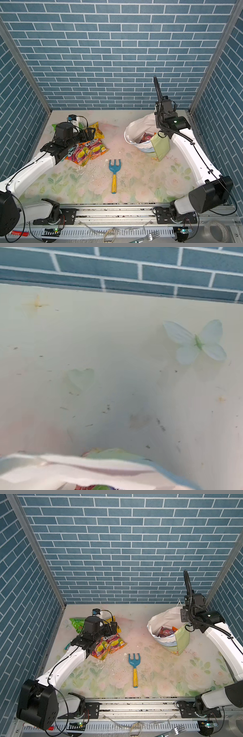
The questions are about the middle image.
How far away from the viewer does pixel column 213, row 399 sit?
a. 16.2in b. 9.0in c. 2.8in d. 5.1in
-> a
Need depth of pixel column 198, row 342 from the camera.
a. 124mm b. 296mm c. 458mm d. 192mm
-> c
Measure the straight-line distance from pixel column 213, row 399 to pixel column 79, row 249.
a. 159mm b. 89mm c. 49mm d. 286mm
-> d
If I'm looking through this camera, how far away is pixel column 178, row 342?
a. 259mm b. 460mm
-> b
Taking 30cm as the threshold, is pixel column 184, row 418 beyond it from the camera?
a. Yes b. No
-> a
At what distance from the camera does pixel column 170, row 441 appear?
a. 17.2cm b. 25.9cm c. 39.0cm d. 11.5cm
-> c
